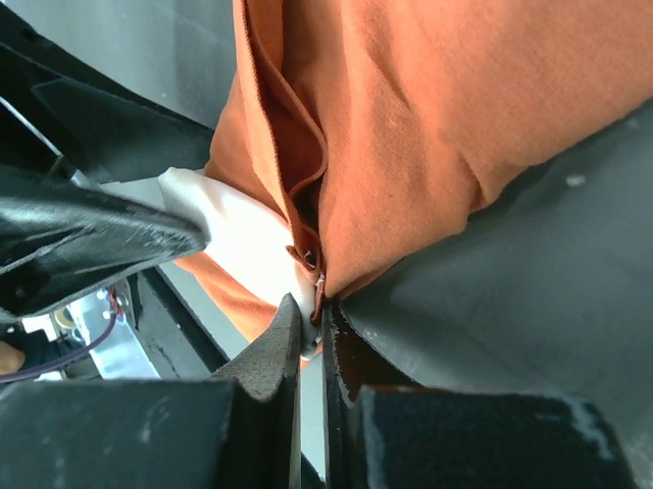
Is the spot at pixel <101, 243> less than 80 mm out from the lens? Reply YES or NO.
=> NO
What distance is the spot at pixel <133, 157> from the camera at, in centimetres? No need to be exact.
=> 18 cm or so.
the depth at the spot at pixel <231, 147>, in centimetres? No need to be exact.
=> That's 14 cm.
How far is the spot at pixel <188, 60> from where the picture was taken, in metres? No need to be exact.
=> Roughly 0.18 m.
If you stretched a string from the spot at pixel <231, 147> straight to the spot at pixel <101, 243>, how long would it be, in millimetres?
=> The distance is about 56 mm.
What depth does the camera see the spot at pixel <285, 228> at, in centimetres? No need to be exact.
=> It's 13 cm away.
